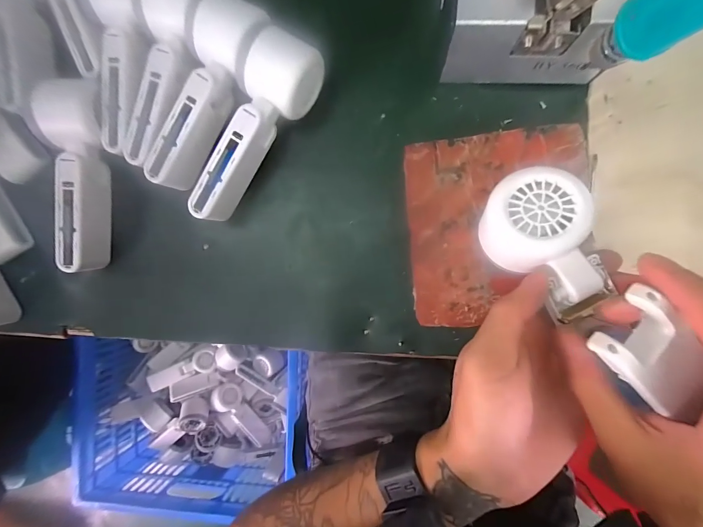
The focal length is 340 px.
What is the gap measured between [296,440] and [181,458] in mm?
480

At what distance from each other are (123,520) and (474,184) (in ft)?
4.852

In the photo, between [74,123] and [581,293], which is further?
[74,123]

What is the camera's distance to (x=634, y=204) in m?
0.279

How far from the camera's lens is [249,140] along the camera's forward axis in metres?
0.276

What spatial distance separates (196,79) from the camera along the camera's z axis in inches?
10.79

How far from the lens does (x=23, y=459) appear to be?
1.935 feet

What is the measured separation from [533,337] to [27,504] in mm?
1333

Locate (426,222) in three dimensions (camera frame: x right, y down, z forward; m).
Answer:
(0.059, -0.033, 0.264)

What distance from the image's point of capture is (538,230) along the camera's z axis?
0.196 meters

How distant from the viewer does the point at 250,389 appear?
0.768 metres

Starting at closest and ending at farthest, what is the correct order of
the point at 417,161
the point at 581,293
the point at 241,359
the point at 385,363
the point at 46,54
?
the point at 581,293
the point at 417,161
the point at 46,54
the point at 385,363
the point at 241,359

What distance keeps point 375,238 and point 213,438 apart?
26.58 inches

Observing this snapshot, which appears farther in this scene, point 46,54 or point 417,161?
point 46,54

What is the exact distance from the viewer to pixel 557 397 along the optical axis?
21.4cm

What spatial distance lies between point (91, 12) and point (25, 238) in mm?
214

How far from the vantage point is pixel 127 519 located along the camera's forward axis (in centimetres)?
109.5

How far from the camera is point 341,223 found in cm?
31.1

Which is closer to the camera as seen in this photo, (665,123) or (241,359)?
(665,123)

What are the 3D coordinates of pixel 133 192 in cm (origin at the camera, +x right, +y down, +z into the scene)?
(-22.0, -7.2, 34.1)

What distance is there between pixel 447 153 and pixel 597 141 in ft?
0.441

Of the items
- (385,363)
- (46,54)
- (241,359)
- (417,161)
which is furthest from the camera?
(241,359)

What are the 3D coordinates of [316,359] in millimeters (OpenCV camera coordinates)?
(-51, 138, 485)
